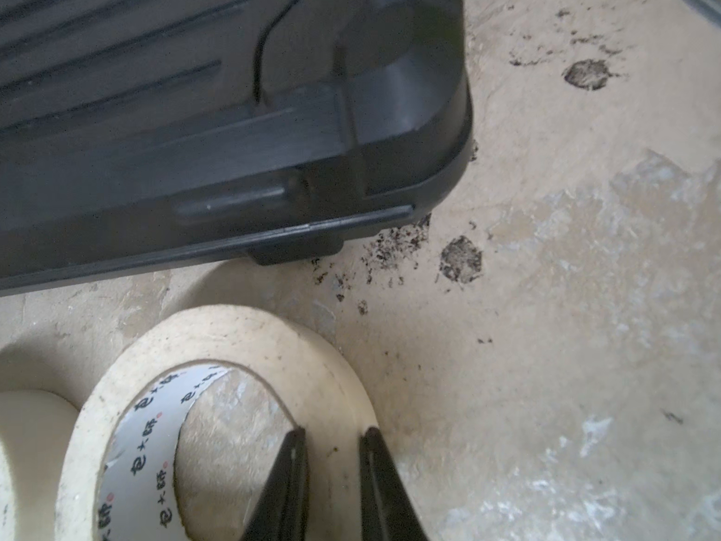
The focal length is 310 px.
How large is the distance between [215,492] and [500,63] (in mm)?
226

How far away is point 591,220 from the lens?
0.136 m

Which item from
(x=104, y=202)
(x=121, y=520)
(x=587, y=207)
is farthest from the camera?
(x=587, y=207)

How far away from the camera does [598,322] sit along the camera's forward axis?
128 millimetres

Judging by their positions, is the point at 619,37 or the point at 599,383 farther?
the point at 619,37

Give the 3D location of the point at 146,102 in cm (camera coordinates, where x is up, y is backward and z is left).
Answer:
(4.5, -8.3, 6.1)

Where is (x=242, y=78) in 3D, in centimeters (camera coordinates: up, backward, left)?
(4.6, -7.8, 3.1)

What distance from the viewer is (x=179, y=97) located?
0.081m

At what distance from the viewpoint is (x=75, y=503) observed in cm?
10.3

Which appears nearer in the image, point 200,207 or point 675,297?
point 200,207

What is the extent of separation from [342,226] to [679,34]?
16.9 centimetres

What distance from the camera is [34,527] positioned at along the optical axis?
0.361ft

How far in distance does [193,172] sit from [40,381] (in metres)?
0.173

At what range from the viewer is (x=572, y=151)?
0.468 ft

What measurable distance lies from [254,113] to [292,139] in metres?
0.012

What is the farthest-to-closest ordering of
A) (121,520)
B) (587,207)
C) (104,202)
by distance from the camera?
1. (587,207)
2. (121,520)
3. (104,202)

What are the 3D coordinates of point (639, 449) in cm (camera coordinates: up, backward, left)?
(-5.8, -11.8, -9.6)

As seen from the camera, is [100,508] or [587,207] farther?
[587,207]

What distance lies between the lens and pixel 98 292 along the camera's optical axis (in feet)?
0.534

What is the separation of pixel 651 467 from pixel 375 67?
15.0 cm

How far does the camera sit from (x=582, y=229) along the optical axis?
13.6cm

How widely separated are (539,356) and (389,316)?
0.191 feet

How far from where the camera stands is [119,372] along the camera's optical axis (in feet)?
0.364
